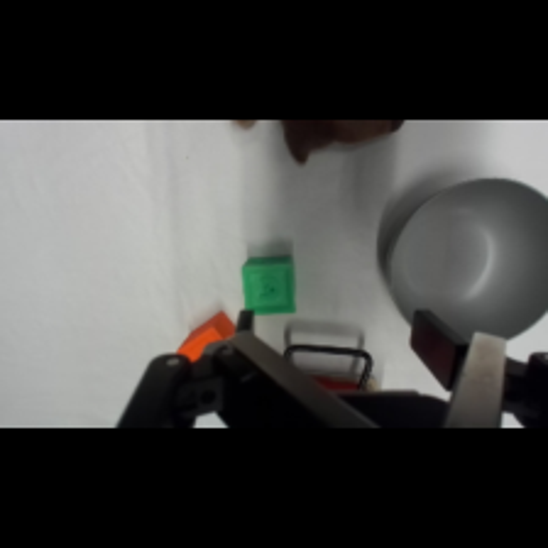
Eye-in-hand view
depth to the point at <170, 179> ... 13.7 inches
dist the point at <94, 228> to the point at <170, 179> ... 4.5 inches
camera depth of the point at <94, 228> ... 14.4 inches
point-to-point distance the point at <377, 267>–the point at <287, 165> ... 6.4 inches
